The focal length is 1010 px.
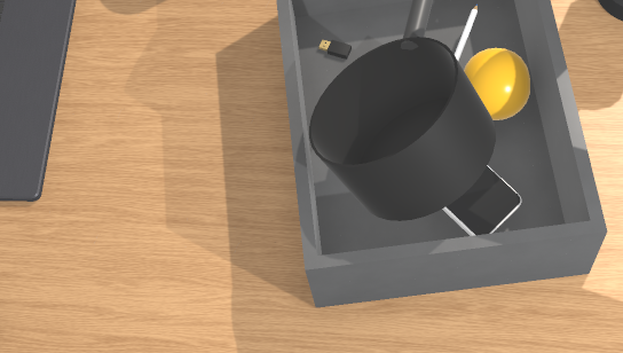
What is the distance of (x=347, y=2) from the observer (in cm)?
127.6

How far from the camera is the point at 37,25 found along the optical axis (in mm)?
1316

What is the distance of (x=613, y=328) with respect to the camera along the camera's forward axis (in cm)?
108.5

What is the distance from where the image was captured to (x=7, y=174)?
122.3 cm

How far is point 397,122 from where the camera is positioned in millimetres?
1138

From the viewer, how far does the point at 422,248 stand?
1.016 m

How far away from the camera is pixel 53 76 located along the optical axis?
1.279 m

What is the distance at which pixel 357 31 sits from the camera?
127.5 cm
